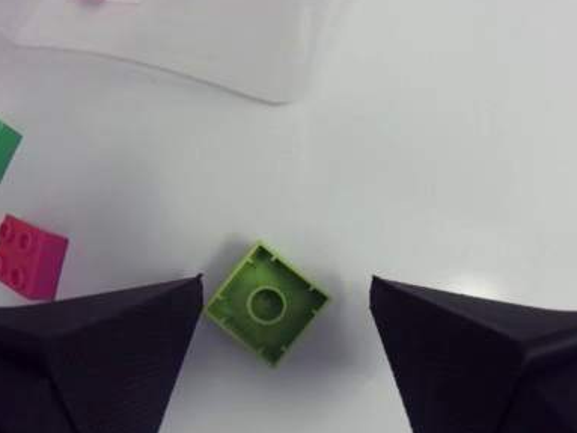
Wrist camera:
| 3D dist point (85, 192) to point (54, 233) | 2.6 centimeters |
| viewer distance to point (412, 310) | 8.3 centimeters |
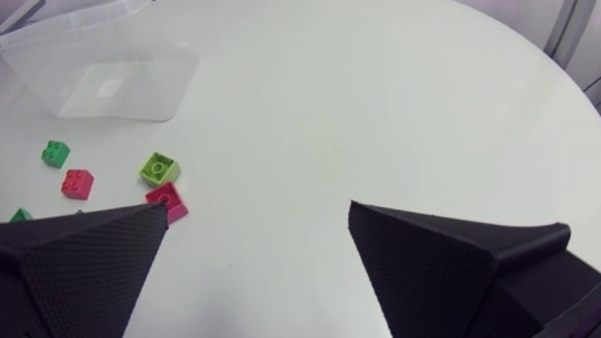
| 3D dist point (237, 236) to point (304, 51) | 28.7 centimeters |
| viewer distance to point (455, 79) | 38.9 centimeters |
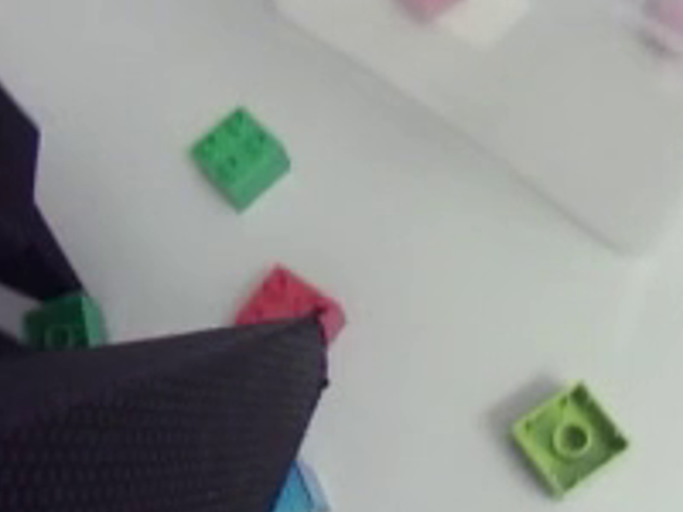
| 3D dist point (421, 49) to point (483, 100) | 3.2 centimeters |
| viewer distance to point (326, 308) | 30.0 centimeters |
